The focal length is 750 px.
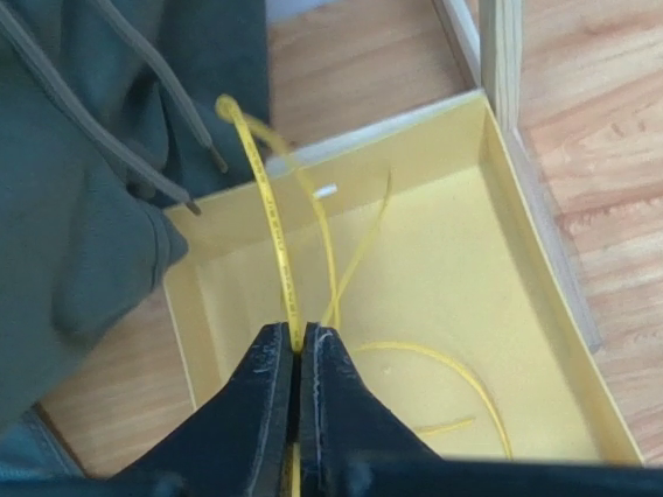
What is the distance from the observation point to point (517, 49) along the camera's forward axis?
0.347m

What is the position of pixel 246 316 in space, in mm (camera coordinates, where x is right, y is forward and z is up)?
(-48, 426, -39)

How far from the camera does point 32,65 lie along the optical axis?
23.1 centimetres

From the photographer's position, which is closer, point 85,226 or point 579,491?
point 579,491

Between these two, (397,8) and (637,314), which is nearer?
(637,314)

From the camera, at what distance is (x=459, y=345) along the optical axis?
1.301 feet

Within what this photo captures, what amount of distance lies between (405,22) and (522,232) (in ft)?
0.555

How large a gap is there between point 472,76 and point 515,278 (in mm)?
118

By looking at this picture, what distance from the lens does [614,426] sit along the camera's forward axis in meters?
0.320

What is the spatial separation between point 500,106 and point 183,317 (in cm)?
19.4

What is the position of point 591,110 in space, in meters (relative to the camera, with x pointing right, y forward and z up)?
(0.146, 0.432, 0.078)

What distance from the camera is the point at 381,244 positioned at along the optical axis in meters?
0.426

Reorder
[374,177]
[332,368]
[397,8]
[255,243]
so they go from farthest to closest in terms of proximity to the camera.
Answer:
1. [397,8]
2. [255,243]
3. [374,177]
4. [332,368]

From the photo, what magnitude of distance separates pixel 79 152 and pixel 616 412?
0.775 ft

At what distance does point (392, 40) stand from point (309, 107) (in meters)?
0.068

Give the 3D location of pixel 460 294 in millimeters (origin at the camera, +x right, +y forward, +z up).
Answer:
(68, 406, -25)

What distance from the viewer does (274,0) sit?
0.486 metres

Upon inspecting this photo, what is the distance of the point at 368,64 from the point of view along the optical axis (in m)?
0.475

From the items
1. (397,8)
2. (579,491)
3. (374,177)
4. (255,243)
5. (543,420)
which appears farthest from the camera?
(397,8)

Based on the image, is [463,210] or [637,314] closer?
[637,314]

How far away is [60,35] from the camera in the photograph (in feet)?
0.810

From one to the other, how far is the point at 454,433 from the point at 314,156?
16.1 cm

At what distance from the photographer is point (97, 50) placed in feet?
0.880
